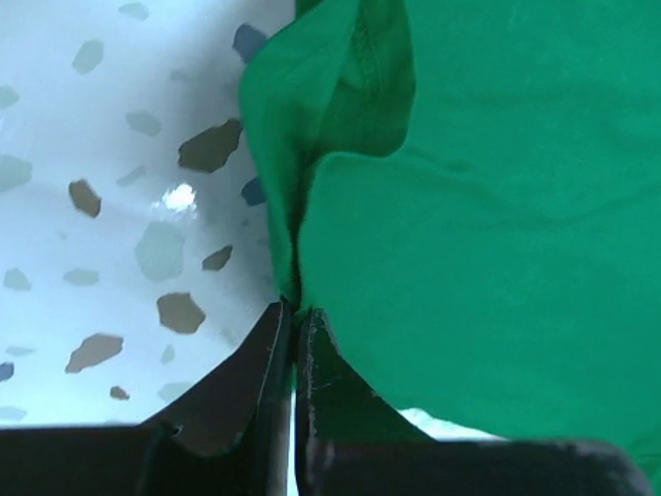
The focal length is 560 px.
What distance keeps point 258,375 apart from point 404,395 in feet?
0.648

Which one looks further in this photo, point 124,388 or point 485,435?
point 485,435

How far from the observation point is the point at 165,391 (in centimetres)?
22.6

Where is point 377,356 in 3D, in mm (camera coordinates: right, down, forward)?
(22, 50, 261)

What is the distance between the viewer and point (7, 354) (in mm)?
194

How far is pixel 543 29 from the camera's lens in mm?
223

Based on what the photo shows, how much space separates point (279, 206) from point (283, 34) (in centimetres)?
5.6

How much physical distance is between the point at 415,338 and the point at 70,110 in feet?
0.582

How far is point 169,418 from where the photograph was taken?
0.255ft

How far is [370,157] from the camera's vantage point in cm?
21.3

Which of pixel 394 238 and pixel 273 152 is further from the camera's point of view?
pixel 394 238

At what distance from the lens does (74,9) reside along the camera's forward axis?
158mm

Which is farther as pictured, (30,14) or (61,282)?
(61,282)

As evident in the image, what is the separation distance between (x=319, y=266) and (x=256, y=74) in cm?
8.3

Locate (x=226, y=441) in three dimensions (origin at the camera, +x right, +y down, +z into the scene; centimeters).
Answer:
(-1.2, 2.3, 6.6)

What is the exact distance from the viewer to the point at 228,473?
0.045m

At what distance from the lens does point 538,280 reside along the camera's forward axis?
0.283 m

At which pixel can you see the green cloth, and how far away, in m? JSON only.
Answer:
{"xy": [546, 135], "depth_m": 0.246}
